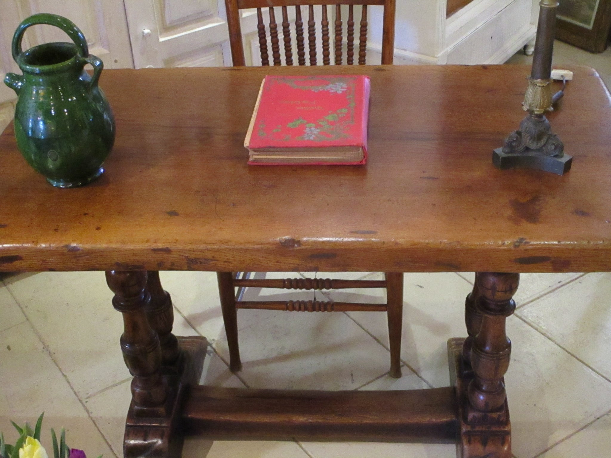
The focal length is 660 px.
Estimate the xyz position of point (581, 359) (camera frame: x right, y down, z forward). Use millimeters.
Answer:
(711, 335, 1702)

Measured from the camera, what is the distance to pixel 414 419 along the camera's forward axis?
145 cm

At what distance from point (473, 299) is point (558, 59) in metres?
2.42

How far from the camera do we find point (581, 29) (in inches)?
142

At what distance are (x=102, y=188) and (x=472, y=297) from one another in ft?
2.85

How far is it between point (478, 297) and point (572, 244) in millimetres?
413

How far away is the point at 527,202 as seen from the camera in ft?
3.25

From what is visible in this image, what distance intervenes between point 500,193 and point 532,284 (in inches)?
41.2

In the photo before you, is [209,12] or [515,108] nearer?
[515,108]

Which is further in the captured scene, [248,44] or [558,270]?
[248,44]

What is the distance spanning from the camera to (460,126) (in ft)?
3.96

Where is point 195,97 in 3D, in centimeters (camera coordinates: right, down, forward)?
(-23, -27, 136)

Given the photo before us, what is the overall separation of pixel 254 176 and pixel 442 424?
0.74 m

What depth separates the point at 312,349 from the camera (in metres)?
1.77

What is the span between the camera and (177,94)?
1374 mm

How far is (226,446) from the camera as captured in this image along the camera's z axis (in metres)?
1.53

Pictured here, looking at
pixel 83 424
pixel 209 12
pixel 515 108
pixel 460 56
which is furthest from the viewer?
pixel 460 56

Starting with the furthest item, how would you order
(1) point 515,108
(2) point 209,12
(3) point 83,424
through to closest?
1. (2) point 209,12
2. (3) point 83,424
3. (1) point 515,108

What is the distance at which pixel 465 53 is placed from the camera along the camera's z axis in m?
2.74

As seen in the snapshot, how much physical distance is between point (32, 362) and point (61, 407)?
202 millimetres

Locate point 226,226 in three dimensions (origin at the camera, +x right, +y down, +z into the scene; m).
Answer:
(-0.12, 0.00, 0.97)

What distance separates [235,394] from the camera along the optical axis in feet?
5.02

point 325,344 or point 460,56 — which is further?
point 460,56
